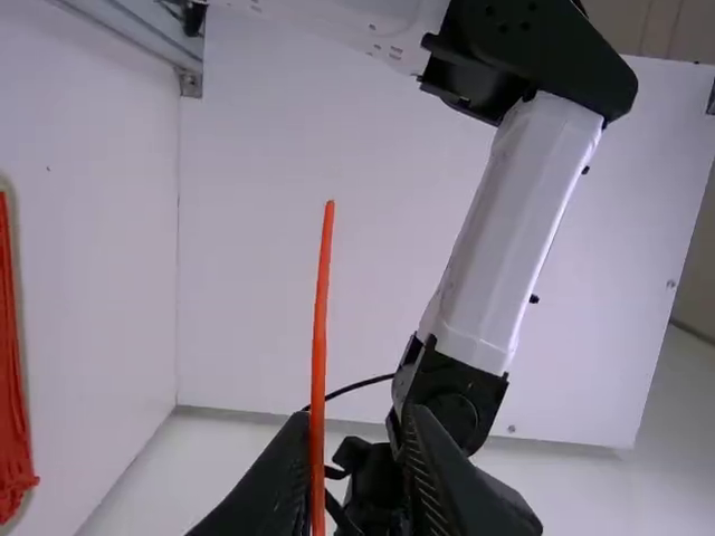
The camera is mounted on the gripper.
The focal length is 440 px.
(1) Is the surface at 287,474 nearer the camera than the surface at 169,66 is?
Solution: Yep
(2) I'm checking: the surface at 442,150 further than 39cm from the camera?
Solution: Yep
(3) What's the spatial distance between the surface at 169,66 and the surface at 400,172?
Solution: 42.6cm
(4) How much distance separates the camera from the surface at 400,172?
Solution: 80.5cm
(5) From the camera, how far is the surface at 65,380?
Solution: 53.1cm
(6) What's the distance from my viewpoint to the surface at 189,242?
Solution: 82.6cm
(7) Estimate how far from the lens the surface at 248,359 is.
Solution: 89.1cm
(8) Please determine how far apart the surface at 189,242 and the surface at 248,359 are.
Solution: 25.9cm
